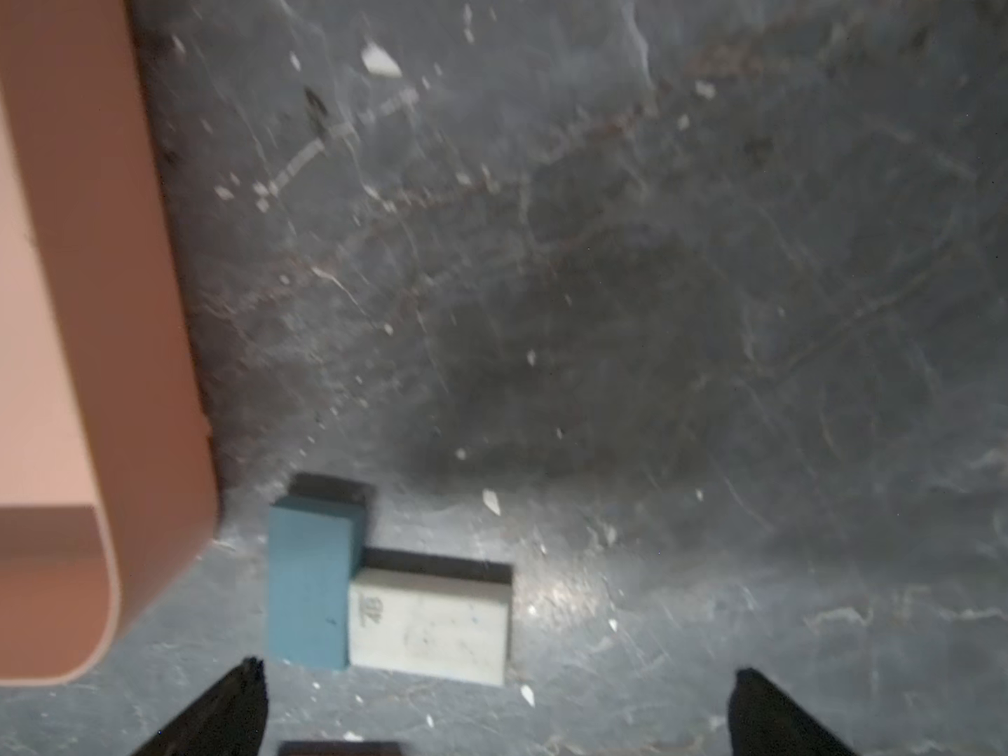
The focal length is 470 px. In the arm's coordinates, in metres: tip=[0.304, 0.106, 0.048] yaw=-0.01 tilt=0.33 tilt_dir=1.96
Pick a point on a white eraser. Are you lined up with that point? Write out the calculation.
White eraser: at (426, 623)
Going straight down, the gripper lands at: (526, 586)
Gap right in the image ≈ -0.026 m
Gap up in the image ≈ -0.007 m
Image right, in the arm's axes = (cos(yaw), sin(yaw)) = (cos(-0.01), sin(-0.01)) = (1.000, -0.010)
Image up, in the arm's axes = (-sin(yaw), cos(yaw)) = (0.010, 1.000)
Move = gap right × image right + gap up × image up = -0.026 × (1.000, -0.010) + (-0.007) × (0.010, 1.000) = (-0.026, -0.007) m
Goal = tip + move = (0.304, 0.106) + (-0.026, -0.007) = (0.278, 0.099) m
Distance to move = √((-0.026)² + (-0.007)²) = 0.027 m
Lined up (within 0.02 m)? 0.027 ≥ 0.02, so no
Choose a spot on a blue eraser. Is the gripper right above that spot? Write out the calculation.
Blue eraser: at (314, 527)
Going straight down, the gripper lands at: (526, 586)
Gap right in the image ≈ -0.057 m
Gap up in the image ≈ 0.017 m
Image right, in the arm's axes = (cos(yaw), sin(yaw)) = (cos(-0.01), sin(-0.01)) = (1.000, -0.010)
Image up, in the arm's axes = (-sin(yaw), cos(yaw)) = (0.010, 1.000)
Move = gap right × image right + gap up × image up = -0.057 × (1.000, -0.010) + 0.017 × (0.010, 1.000) = (-0.057, 0.018) m
Goal = tip + move = (0.304, 0.106) + (-0.057, 0.018) = (0.247, 0.124) m
Distance to move = √((-0.057)² + 0.018²) = 0.060 m
Lined up (within 0.02 m)? 0.060 ≥ 0.02, so no
